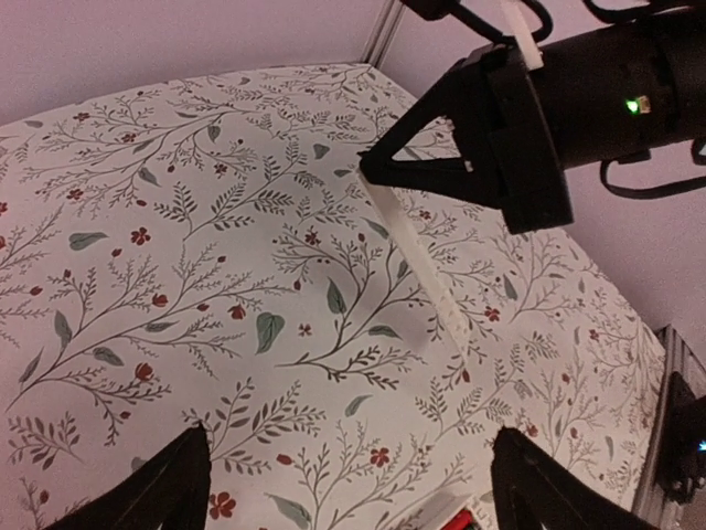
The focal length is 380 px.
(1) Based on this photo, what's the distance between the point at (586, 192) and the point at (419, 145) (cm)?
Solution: It comes to 28.3 cm.
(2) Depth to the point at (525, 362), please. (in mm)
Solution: Maybe 313 mm.
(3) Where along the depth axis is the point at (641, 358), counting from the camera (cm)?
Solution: It's about 38.7 cm away.
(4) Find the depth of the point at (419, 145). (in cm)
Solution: It's about 48.6 cm away.
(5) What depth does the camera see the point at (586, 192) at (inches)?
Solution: The point at (586, 192) sits about 20.0 in away.
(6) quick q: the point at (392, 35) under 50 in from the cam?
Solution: Yes
